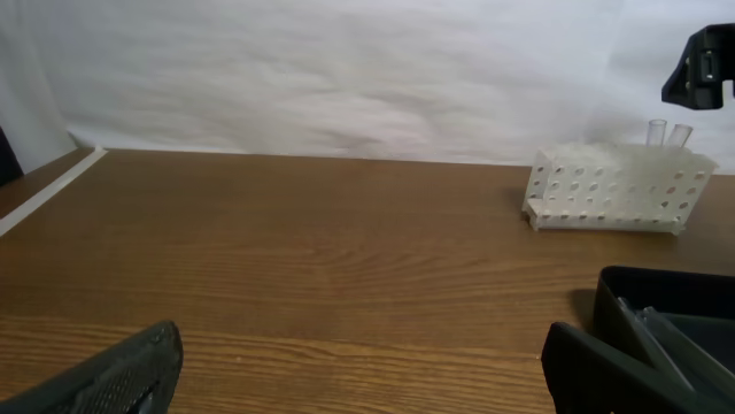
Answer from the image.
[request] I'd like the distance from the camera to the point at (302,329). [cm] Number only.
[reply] 32.0
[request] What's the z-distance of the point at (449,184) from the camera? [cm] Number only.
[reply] 55.7
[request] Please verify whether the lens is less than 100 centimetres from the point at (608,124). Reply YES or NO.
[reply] YES
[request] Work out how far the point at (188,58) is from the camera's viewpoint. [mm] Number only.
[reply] 581
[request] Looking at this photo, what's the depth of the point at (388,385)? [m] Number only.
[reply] 0.276
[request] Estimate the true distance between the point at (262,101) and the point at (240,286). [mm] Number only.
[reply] 349
